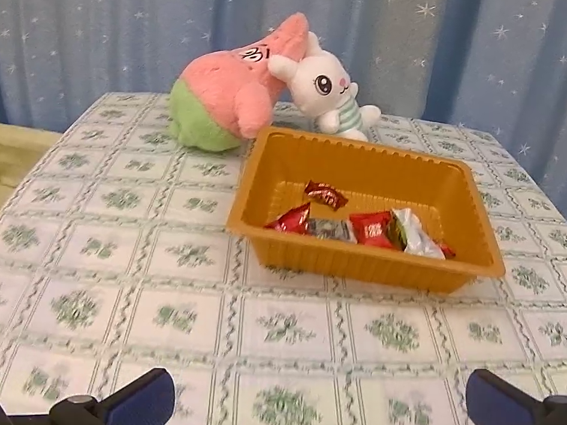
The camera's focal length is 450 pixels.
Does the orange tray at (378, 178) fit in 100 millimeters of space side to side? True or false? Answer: False
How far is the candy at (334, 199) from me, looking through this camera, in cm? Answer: Approximately 54 centimeters
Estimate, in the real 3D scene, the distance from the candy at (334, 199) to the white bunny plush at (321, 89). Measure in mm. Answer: Approximately 176 millimeters
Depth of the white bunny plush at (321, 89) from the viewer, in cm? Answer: Approximately 59 centimeters
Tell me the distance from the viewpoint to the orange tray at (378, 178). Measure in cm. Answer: Approximately 56 centimeters
